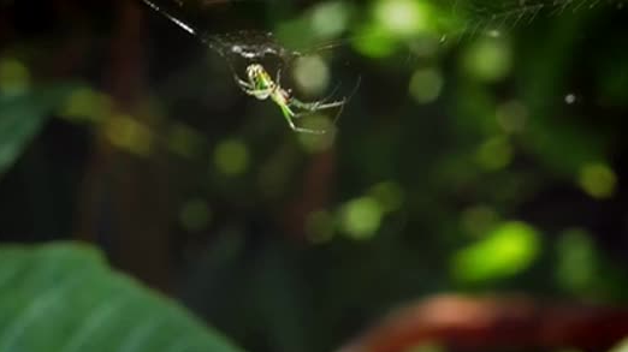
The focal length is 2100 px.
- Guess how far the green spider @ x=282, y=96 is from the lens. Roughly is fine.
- 33 centimeters.
